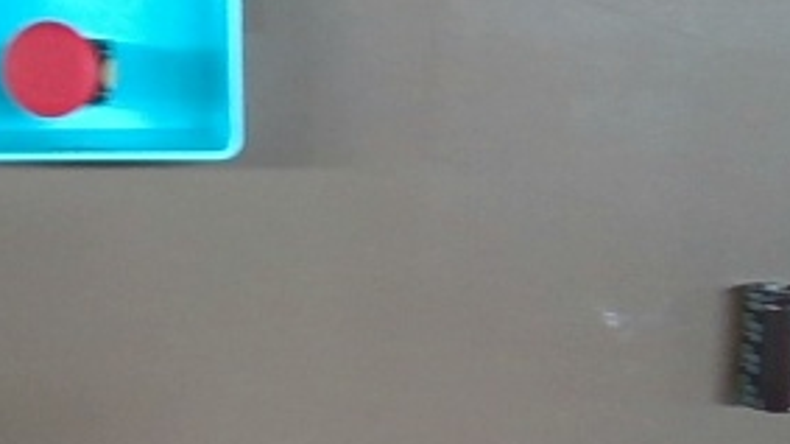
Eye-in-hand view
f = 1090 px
true width of the red button at (48, 62) (cm)	3.9
